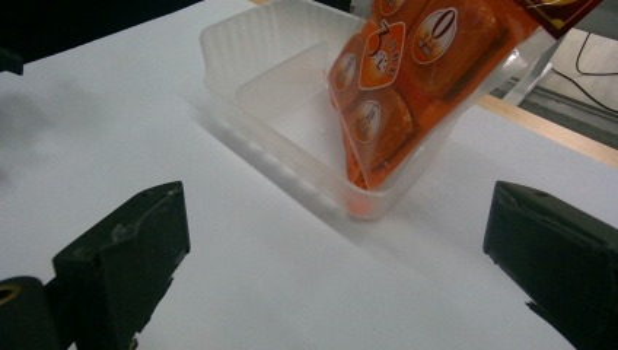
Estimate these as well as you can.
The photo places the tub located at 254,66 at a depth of 364 millimeters.
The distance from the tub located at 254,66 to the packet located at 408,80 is 200 millimeters.
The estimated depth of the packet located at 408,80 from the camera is 228 millimeters.
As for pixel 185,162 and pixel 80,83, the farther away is pixel 80,83.
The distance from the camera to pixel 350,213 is 276 millimeters.
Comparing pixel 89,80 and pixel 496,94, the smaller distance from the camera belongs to pixel 89,80.
